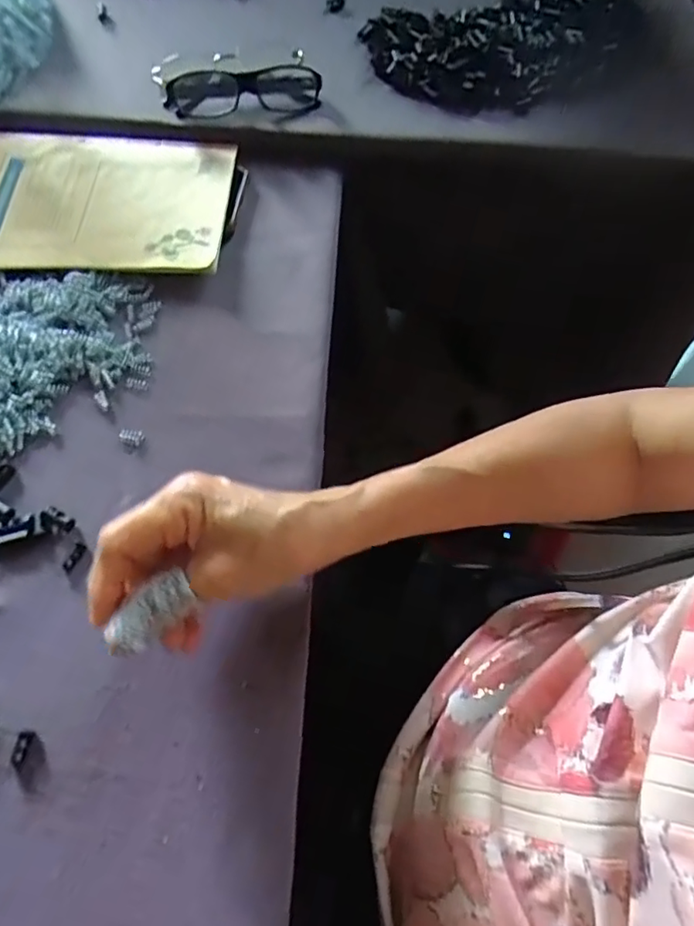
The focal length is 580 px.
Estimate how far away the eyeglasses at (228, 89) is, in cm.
49.5
